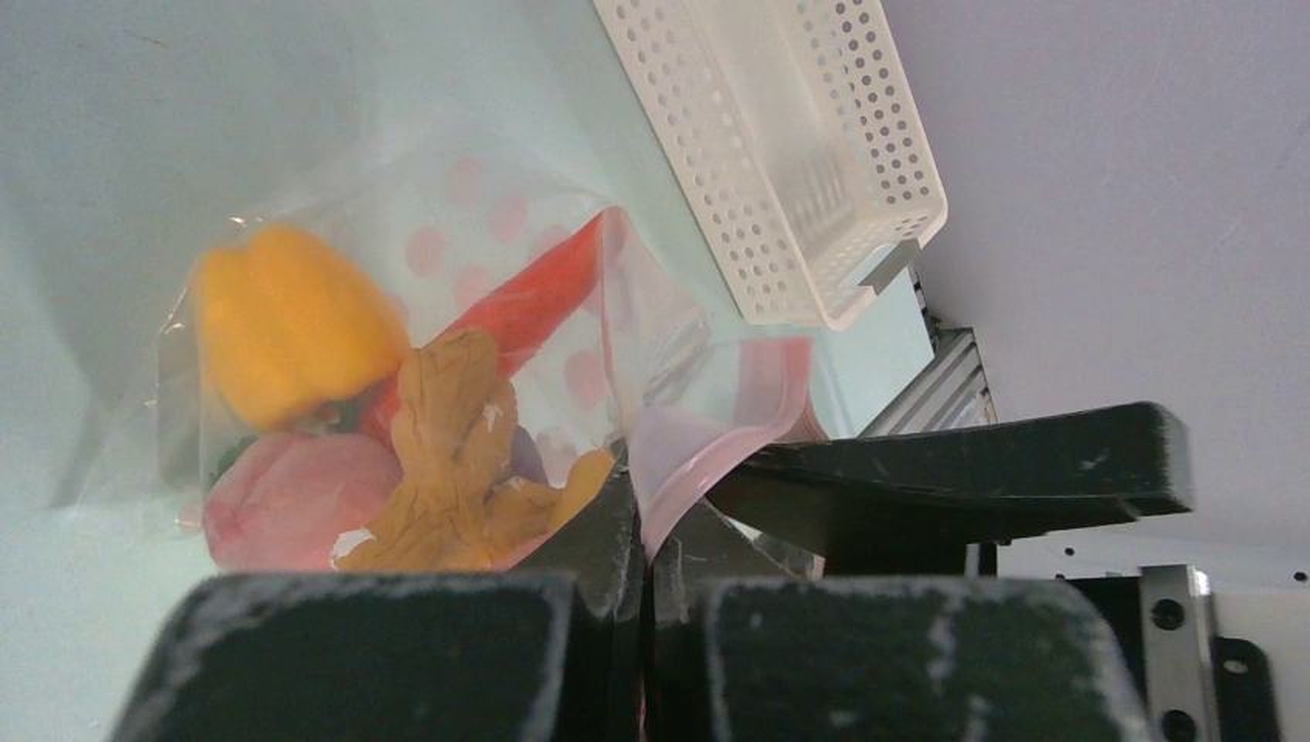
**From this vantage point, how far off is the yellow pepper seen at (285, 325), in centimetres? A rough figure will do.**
28 centimetres

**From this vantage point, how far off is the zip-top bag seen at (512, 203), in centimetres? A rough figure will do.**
40 centimetres

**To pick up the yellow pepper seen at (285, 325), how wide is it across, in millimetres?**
81 millimetres

